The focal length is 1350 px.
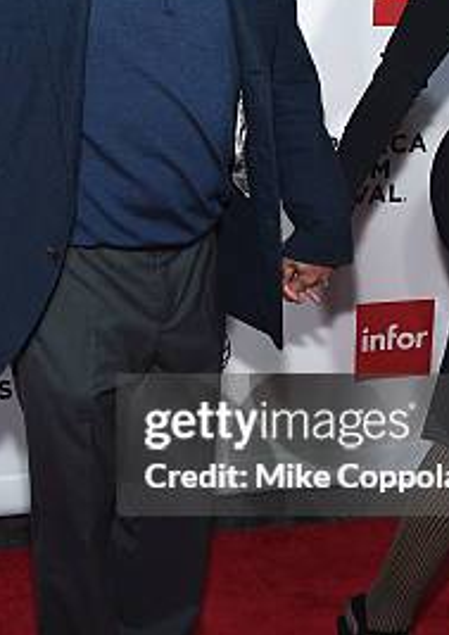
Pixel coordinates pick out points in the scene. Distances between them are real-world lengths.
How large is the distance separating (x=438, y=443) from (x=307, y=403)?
0.86m

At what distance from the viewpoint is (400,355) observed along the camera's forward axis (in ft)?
10.5

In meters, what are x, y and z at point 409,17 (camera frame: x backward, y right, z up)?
(-2.15, 0.30, 0.48)

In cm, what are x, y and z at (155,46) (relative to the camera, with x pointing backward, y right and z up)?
(-188, -10, 38)

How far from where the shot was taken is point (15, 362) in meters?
2.06

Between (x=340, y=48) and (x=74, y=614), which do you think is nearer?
(x=74, y=614)

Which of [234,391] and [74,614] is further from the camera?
[234,391]

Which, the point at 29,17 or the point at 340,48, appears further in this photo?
the point at 340,48

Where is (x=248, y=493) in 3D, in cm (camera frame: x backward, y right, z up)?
(-324, 6, -41)

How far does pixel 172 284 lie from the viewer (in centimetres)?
205

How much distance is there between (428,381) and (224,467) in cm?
53

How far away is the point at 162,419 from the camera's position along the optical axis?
2.24m

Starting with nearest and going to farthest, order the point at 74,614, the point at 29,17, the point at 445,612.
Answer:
1. the point at 29,17
2. the point at 74,614
3. the point at 445,612

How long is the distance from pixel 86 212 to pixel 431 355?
1480 mm

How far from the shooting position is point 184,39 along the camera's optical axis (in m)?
1.90

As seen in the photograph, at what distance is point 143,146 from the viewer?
1.92 m

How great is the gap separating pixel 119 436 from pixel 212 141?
478 mm

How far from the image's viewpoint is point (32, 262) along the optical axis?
190 centimetres

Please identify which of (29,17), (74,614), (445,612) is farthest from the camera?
(445,612)

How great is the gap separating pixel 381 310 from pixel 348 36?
644 millimetres

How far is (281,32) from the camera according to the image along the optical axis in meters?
2.09

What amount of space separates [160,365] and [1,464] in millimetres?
1060

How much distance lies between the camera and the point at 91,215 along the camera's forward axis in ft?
6.37
